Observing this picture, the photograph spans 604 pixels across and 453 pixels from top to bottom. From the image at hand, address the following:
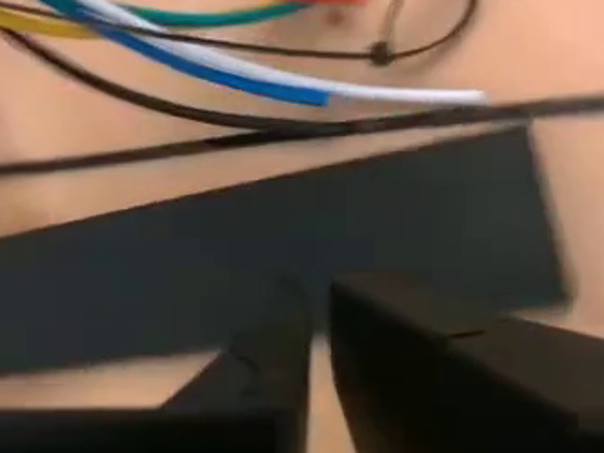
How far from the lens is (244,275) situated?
0.613ft

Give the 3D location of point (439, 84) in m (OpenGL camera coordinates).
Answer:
(0.042, 0.044, -0.182)

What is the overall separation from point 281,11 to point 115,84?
0.232 feet

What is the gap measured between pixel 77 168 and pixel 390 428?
18.0cm

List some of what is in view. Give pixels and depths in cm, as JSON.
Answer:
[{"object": "black ziptie", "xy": [406, 115], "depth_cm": 18.3}, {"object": "flat black strip", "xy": [131, 270], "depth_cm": 20.0}]

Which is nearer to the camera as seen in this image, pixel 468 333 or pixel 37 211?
pixel 468 333

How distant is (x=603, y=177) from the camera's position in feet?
0.534

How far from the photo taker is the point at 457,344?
0.065 m

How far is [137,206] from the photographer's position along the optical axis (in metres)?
0.204

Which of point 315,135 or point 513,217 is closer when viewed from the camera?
point 513,217

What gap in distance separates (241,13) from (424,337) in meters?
0.169

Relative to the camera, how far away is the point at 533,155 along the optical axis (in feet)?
0.555

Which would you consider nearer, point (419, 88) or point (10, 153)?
point (419, 88)

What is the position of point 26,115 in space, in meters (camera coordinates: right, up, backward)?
(-0.114, 0.046, -0.233)

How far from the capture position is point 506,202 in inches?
6.64

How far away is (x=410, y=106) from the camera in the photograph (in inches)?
7.23

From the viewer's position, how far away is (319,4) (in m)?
0.202

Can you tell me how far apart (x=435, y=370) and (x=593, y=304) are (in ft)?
0.364
